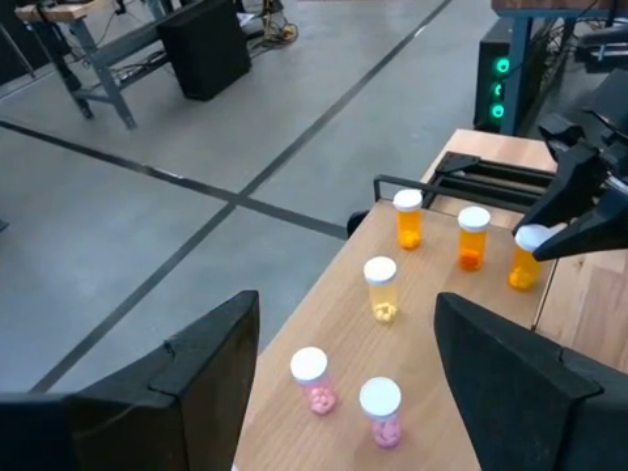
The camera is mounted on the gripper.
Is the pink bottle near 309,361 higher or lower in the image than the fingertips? Lower.
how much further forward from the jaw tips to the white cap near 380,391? ~12.9 centimeters.
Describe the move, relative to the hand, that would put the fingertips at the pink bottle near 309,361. Left 1.6 centimeters, down 13.0 centimeters and forward 15.7 centimeters.
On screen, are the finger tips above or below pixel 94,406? Above.
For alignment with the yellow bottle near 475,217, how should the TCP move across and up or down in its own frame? Right 13.0 centimeters and down 5.5 centimeters.
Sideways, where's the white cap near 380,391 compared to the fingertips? Right 3.1 centimeters.
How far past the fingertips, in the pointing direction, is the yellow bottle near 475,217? ~26.4 centimeters.
